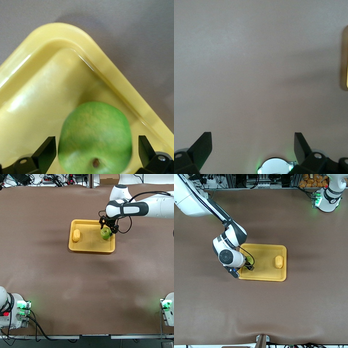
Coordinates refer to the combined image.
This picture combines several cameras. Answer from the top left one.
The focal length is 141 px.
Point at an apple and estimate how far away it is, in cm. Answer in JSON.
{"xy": [95, 137], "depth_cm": 12.2}
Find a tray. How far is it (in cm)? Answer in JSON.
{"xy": [44, 83], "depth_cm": 16.0}
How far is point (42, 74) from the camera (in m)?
0.15
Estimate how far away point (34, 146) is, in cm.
19.9
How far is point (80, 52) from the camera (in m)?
0.13
